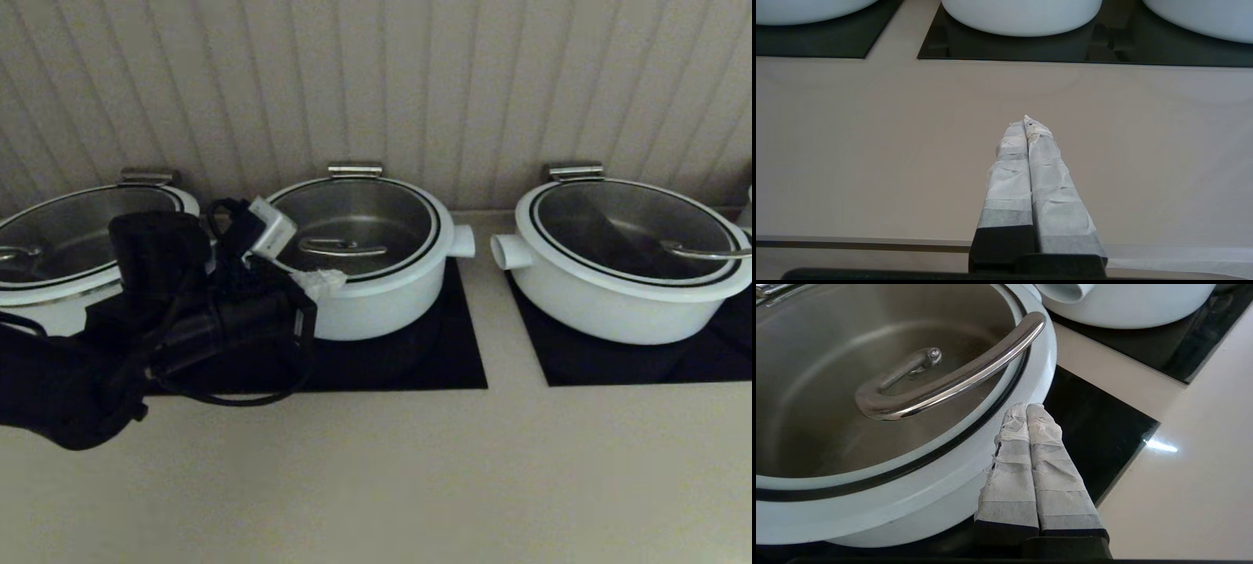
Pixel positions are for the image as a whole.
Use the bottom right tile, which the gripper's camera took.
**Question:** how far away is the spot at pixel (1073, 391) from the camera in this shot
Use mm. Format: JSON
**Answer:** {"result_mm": 347}

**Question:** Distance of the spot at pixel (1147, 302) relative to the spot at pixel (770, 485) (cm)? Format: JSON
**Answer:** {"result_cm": 45.3}

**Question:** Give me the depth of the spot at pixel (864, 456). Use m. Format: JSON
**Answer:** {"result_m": 0.294}

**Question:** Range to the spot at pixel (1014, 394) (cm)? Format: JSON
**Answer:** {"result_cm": 17.7}

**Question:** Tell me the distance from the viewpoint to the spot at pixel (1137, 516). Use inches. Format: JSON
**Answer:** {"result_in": 9.8}

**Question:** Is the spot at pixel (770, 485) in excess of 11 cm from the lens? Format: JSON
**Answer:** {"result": true}

